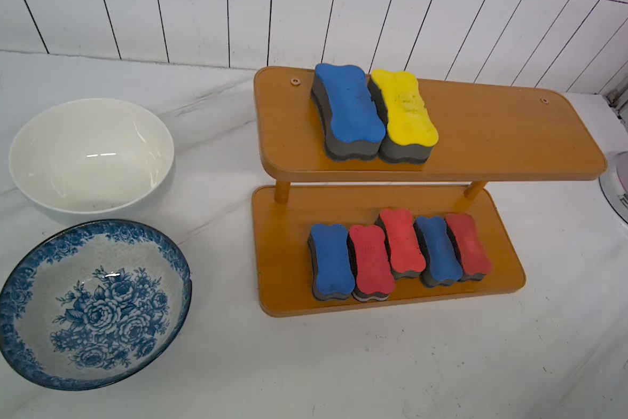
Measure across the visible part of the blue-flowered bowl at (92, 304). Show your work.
Real span ≈ 11.1 cm
Edge pixels: (59, 233), (126, 377)
Span in pixels = √((126 - 59)² + (377 - 233)²) = 159 px
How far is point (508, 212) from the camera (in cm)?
45.7
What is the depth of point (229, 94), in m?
0.45
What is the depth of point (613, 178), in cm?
51.6
